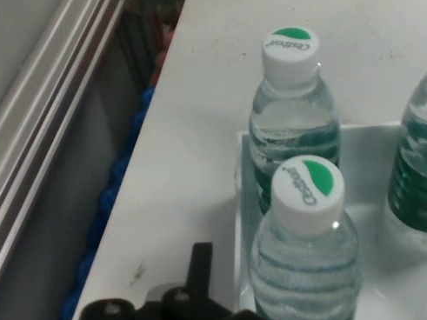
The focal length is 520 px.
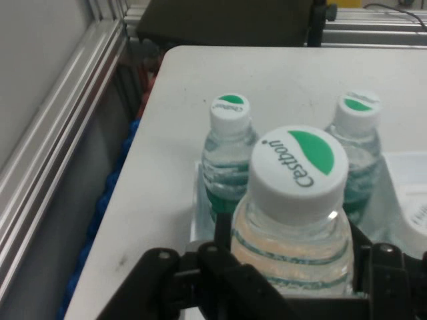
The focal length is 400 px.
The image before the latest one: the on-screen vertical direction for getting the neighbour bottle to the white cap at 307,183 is up
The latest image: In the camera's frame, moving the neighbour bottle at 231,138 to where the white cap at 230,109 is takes 2 mm to the left, 22 mm up and 12 mm back.
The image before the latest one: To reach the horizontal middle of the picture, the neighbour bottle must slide left.
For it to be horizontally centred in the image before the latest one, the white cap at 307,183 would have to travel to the left.
